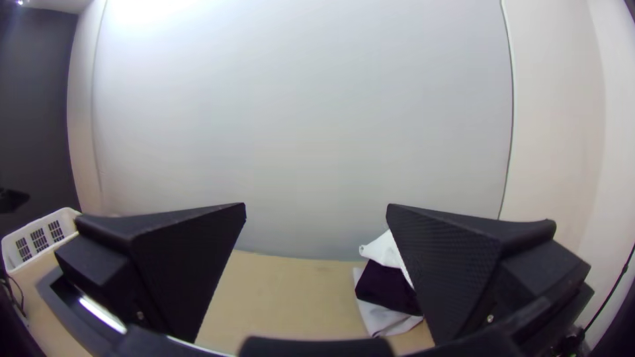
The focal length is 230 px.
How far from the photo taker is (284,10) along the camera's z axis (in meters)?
0.565

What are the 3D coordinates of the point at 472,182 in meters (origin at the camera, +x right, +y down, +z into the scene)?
(0.488, 0.099, 0.593)

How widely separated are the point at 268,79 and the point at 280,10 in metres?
0.217

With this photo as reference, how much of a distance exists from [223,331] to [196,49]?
0.778 metres

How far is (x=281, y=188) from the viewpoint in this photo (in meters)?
0.664

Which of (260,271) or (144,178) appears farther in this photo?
(144,178)

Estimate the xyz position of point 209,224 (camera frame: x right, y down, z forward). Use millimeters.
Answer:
(-39, 26, 71)

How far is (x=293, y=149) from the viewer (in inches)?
25.15

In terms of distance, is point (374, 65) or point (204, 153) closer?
point (374, 65)

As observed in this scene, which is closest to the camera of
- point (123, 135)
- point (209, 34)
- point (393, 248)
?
point (393, 248)

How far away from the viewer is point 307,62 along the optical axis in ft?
1.937

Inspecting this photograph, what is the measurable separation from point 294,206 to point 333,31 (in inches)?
20.49

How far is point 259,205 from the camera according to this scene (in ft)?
2.239

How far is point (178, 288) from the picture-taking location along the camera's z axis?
50 millimetres

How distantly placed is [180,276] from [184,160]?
764mm

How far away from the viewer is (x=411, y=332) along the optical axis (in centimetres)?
28.8

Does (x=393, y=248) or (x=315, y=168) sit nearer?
(x=393, y=248)

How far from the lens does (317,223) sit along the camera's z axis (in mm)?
669

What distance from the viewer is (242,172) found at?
2.202ft

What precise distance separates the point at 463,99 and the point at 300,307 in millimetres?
682

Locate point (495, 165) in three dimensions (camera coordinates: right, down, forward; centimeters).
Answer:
(57.9, 4.6, 57.3)

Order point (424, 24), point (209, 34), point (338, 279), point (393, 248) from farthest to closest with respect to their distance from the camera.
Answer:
point (209, 34) → point (424, 24) → point (338, 279) → point (393, 248)

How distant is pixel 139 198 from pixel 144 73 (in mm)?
527
